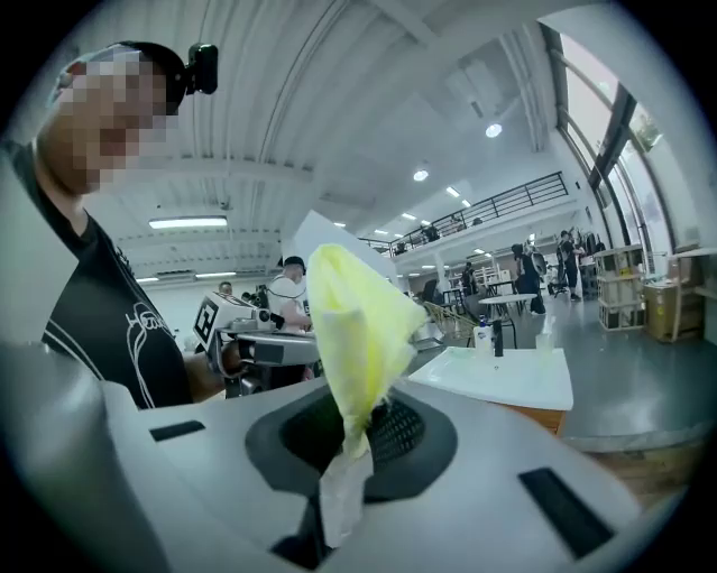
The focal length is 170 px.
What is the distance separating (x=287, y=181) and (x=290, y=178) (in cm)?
3.9

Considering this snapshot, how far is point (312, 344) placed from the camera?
0.17 metres

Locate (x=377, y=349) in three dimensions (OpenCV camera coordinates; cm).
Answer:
(1.0, 3.3, 8.5)

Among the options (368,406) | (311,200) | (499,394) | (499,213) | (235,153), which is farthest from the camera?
(499,213)

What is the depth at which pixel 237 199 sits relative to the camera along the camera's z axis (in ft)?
6.66

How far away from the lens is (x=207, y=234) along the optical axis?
2571mm

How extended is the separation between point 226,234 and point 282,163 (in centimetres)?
207.7

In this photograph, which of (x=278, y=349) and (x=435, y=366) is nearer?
(x=278, y=349)

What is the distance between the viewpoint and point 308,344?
0.16 m

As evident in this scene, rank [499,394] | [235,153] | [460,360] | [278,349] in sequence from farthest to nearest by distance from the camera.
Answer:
[235,153]
[460,360]
[499,394]
[278,349]

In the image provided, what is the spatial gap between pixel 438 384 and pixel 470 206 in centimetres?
662.8

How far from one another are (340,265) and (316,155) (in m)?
2.28

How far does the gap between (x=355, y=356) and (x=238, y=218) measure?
3388 mm

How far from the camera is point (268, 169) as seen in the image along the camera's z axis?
1.64 meters

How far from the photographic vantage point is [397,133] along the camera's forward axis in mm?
2119

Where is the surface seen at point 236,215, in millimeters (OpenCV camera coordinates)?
(-2069, -1209, 2401)

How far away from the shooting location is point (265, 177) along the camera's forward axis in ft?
5.36

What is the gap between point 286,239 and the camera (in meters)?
3.30

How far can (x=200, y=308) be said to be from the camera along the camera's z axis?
17.8 cm

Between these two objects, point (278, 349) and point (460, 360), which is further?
point (460, 360)

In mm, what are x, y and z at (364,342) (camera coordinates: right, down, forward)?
(3, 28, 82)

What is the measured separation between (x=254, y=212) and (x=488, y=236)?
21.682ft

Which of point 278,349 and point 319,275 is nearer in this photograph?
point 319,275
